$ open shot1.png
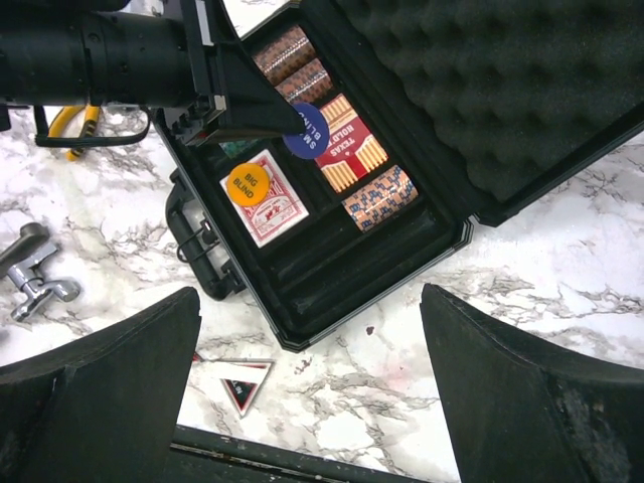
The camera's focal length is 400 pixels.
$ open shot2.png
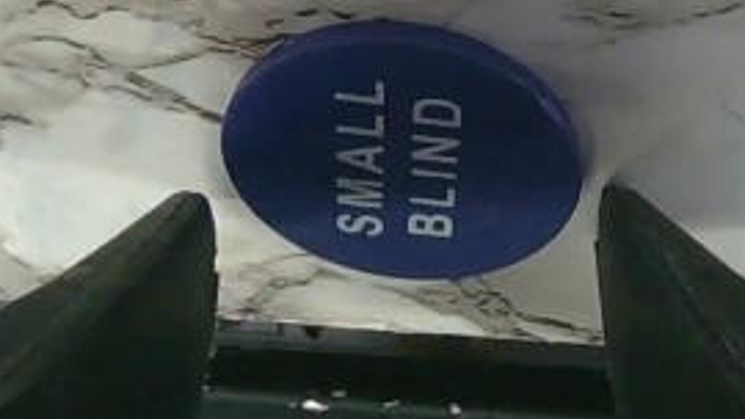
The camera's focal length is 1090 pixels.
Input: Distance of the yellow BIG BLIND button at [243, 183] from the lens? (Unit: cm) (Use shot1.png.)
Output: 43.2 cm.
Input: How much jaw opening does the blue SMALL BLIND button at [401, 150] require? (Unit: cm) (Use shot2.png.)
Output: 4.8 cm.
